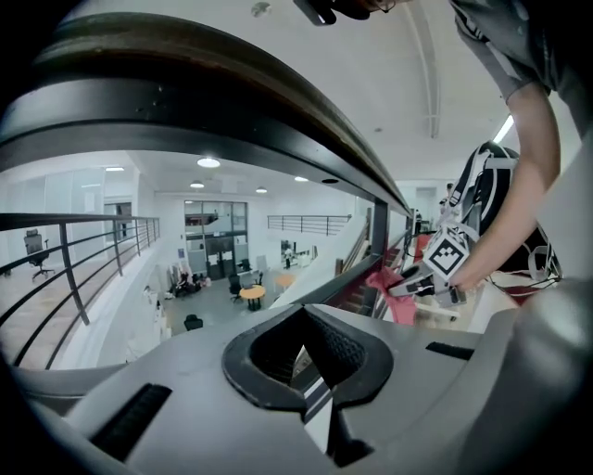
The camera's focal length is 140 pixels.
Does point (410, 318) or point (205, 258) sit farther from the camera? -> point (205, 258)
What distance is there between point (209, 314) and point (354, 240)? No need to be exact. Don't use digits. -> five hundred eighty-two centimetres
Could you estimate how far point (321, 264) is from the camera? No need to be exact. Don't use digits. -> two hundred ninety-seven centimetres
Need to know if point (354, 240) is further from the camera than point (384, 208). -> yes
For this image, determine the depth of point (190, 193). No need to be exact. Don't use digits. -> five hundred sixty centimetres
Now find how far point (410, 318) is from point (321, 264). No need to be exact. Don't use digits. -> two hundred seventy-two centimetres
